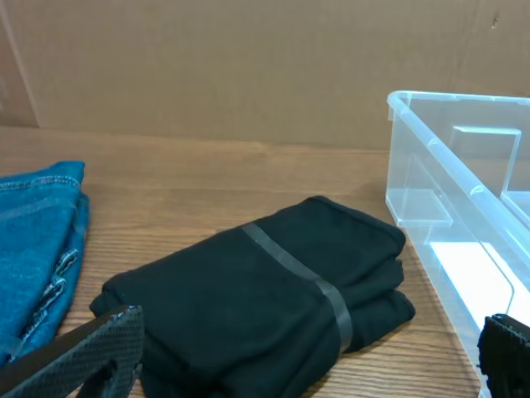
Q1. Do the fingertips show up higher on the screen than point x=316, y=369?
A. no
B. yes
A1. B

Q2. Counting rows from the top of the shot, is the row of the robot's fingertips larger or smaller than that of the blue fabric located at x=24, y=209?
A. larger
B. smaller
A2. A

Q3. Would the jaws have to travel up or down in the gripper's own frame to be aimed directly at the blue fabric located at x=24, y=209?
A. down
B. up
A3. A

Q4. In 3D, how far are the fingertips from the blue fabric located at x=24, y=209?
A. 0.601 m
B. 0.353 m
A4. B

